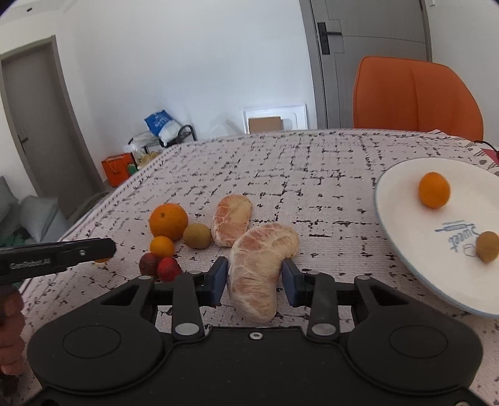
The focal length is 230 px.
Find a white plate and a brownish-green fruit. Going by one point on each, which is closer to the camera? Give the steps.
White plate: pixel (433, 241), depth ~ 16.2 cm
Brownish-green fruit: pixel (196, 234), depth ~ 21.4 cm
Comparison: 16.2 < 21.4
Answer: white plate
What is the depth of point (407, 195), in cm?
20.0
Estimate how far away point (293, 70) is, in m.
1.39
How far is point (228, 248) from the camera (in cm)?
21.8
